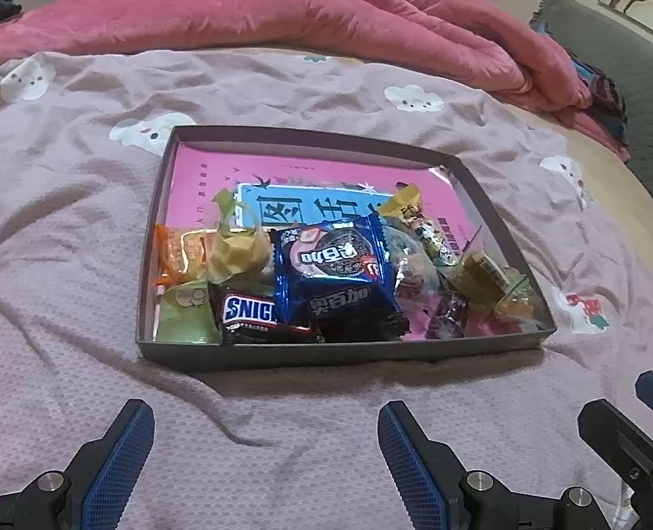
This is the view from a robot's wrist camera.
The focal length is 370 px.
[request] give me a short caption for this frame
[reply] Box of wrapped snacks on a bed
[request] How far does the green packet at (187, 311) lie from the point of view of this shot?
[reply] 19.5 centimetres.
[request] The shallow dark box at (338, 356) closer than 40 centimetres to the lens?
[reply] yes
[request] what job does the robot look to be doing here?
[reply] Probably picking snacks from a box
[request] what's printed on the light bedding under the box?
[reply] It has scattered white cartoon animal faces on it.
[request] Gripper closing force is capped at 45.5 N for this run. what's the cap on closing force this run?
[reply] It's capped at 45.5 N.
